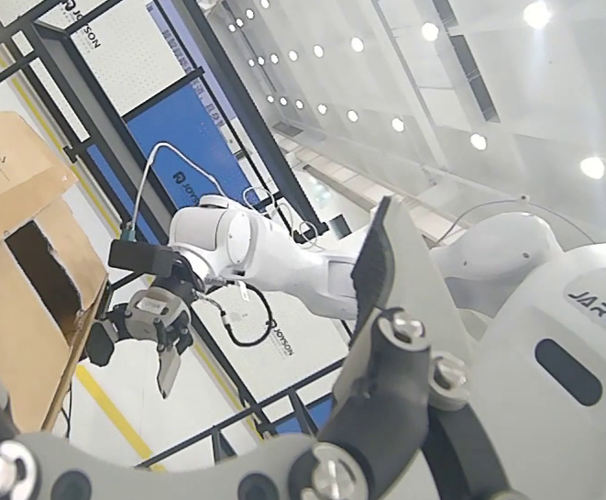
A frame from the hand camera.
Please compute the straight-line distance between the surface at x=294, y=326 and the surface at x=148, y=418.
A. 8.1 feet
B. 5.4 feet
B.
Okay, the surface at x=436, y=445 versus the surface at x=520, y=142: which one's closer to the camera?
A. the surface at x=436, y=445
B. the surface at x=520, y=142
A.
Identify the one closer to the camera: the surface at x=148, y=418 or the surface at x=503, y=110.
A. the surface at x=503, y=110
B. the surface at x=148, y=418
B.
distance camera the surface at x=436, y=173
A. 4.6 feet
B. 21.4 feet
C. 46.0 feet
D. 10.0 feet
B.
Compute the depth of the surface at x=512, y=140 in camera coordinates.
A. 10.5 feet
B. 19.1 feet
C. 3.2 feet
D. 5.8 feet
B.
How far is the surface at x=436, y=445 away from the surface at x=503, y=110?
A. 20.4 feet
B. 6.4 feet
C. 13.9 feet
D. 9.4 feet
A.
